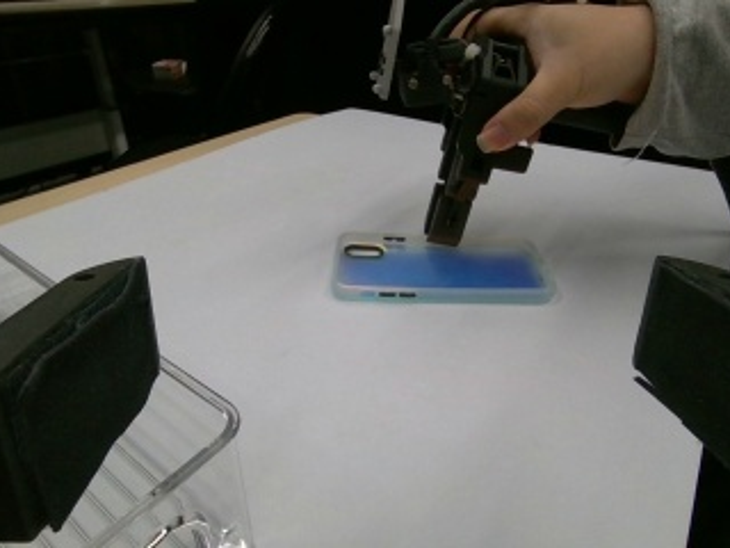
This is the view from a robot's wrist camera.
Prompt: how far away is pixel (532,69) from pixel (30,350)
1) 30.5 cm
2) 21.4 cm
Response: 1) 30.5 cm

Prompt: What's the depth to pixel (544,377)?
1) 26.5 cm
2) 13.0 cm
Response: 1) 26.5 cm

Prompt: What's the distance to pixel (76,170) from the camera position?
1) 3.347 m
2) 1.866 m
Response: 2) 1.866 m

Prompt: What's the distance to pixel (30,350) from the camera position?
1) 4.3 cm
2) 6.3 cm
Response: 2) 6.3 cm

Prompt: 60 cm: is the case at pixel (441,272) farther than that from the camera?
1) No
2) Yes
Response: 1) No

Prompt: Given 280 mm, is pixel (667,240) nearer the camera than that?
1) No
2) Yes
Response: 1) No

